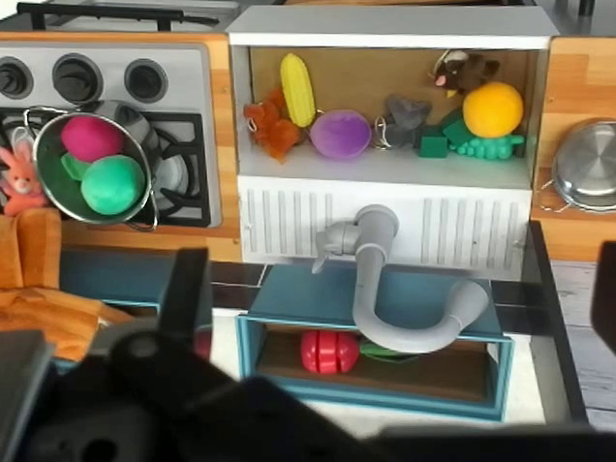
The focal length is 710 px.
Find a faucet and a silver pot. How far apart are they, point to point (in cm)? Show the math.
Faucet: at (360, 238), depth ≈ 78.4 cm
Silver pot: at (606, 161), depth ≈ 72.0 cm
Gap across the image ≈ 25.7 cm
Depth gap = 78.4 - 72.0 = 6.4 cm
Distance = √(gap across the image² + depth gap²) = √(25.7² + 6.4²) = 26.5 cm
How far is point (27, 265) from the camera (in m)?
0.747
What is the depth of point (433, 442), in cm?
9.4
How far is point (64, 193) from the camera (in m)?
0.783
